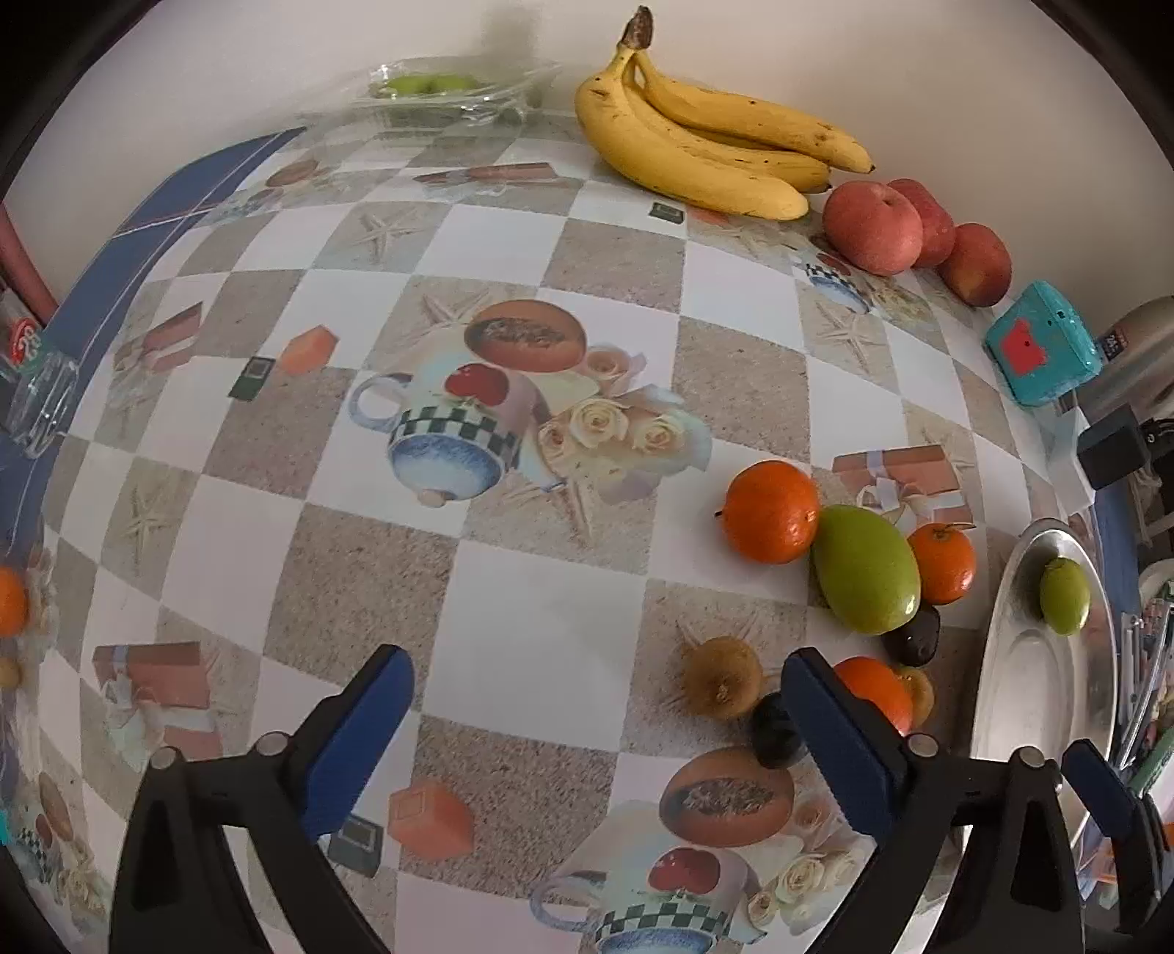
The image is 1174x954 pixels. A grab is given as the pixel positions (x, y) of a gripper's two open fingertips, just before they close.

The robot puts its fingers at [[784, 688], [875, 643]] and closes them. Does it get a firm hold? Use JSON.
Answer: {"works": false, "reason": "misses"}

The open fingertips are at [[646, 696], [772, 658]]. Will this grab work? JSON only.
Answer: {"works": true}

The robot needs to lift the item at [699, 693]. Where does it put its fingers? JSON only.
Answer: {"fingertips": [[705, 748], [719, 610]]}

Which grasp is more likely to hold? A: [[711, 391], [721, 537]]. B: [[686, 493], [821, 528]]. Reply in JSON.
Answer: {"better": "B", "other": "finger_hits_object"}

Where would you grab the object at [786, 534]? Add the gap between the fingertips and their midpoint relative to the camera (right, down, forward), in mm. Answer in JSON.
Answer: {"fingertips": [[714, 459], [799, 589]], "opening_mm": 58, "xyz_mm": [60, 2, 157]}

